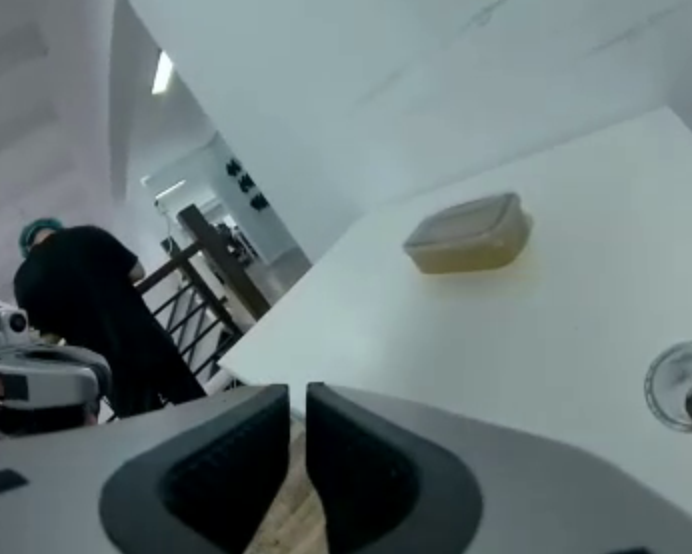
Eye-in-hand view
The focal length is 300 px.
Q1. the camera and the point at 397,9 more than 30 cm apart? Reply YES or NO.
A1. YES

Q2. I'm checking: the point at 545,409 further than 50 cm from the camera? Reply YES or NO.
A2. NO

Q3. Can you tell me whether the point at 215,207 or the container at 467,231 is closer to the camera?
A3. container at 467,231

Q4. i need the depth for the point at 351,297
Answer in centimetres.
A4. 55.1

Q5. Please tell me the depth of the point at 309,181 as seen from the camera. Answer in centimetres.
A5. 99.4

